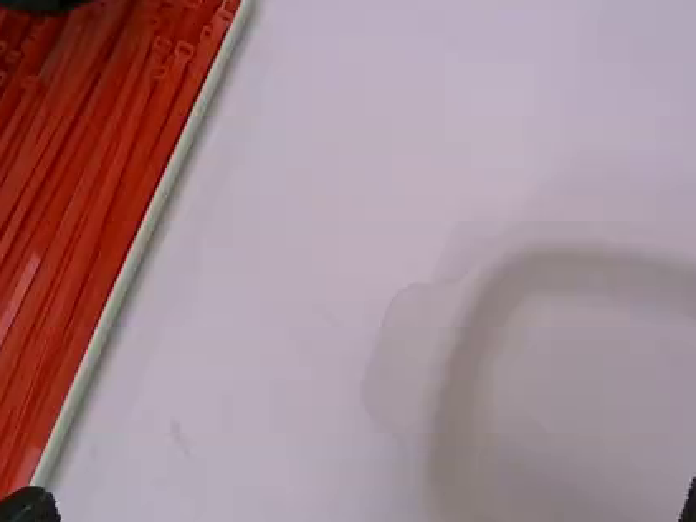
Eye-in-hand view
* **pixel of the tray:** x=85, y=225
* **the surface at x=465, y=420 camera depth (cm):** 28
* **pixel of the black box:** not in this picture
